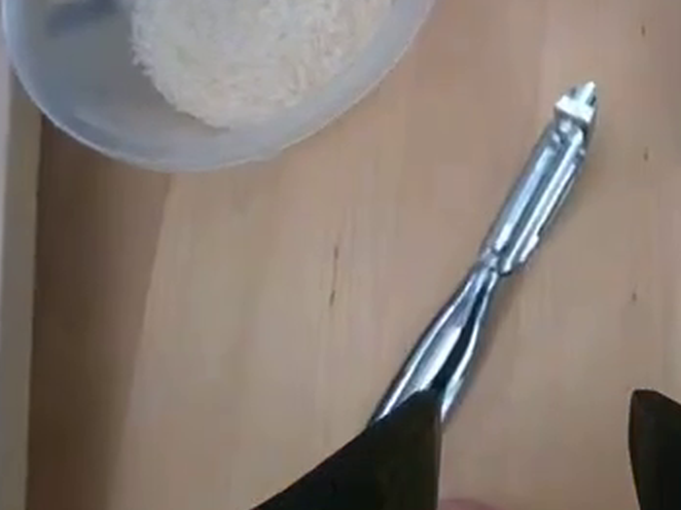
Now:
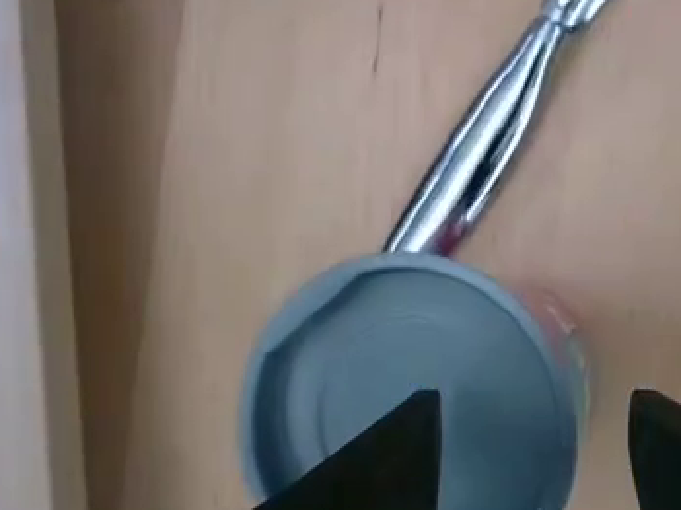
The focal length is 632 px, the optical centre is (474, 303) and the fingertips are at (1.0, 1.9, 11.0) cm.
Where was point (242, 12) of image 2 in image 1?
[209, 255]
